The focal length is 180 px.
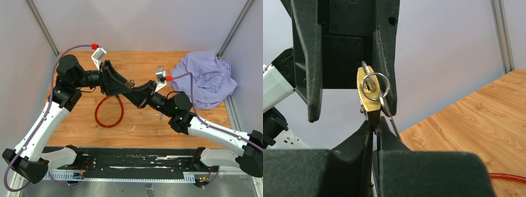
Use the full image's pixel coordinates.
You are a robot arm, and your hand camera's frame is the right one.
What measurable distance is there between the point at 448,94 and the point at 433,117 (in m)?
0.14

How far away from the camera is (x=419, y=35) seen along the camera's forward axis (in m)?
0.69

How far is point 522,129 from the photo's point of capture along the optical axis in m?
0.54

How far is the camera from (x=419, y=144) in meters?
0.66

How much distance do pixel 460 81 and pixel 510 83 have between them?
188 mm

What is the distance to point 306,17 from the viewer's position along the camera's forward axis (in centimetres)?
12.2

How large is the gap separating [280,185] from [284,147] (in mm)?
442

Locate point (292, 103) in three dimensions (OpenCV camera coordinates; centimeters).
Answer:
(-39.1, 2.0, 65.4)

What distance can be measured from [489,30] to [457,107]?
35.0 centimetres

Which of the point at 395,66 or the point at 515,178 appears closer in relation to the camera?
the point at 515,178

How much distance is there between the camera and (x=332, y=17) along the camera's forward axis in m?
0.15

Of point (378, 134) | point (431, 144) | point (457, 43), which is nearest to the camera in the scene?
point (378, 134)

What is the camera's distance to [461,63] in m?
0.77

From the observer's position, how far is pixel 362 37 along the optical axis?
6.46 inches

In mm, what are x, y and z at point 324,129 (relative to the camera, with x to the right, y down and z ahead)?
(-296, 130, 724)

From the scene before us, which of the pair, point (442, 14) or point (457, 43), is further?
point (457, 43)

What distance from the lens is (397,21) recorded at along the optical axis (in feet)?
0.48
